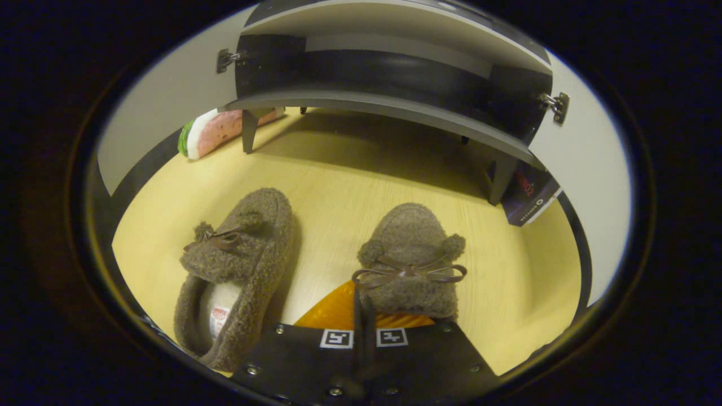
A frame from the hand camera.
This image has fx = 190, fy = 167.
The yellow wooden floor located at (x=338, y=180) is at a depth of 25.0 centimeters.
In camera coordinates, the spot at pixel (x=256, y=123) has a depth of 24.7 centimeters.
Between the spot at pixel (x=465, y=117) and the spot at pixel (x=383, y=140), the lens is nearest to the spot at pixel (x=465, y=117).
